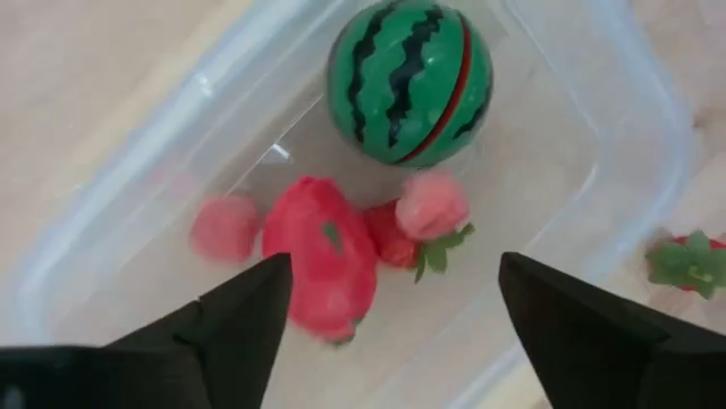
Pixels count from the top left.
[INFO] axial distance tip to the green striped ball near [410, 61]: 3 cm
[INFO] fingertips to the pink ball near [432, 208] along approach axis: 4 cm
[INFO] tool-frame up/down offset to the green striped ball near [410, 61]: up 6 cm
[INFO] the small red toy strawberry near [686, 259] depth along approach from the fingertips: 9 cm
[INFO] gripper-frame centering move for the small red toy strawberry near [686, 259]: right 17 cm, down 4 cm
